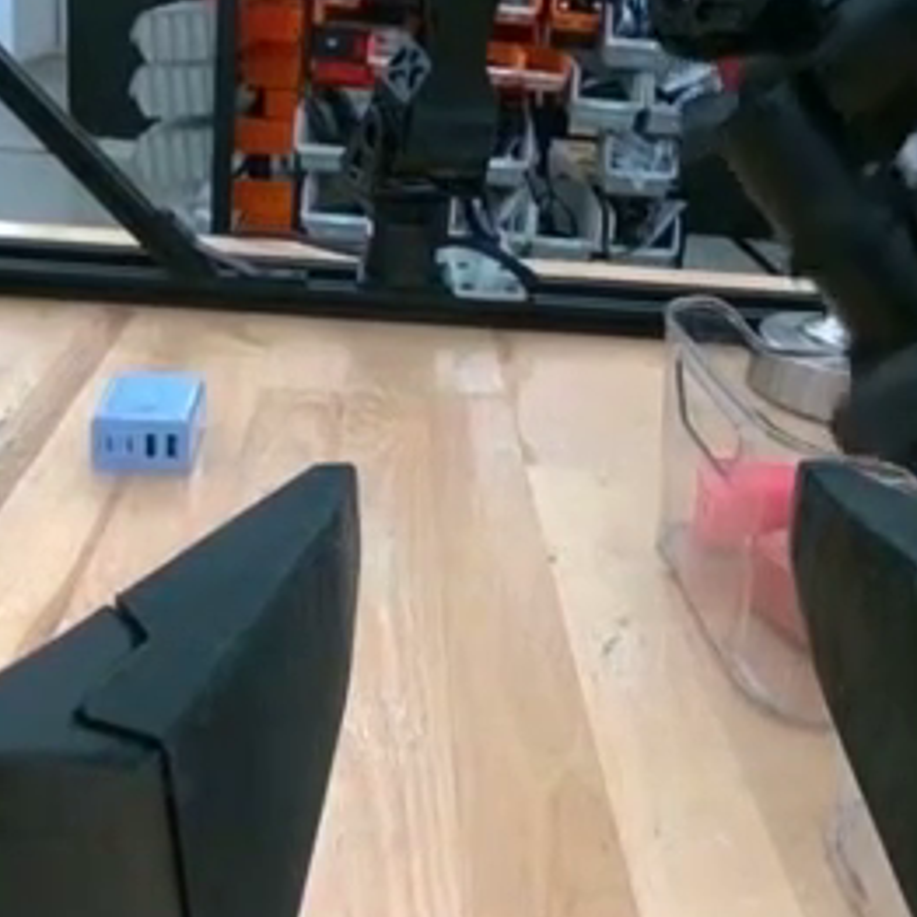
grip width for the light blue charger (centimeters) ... 5.0
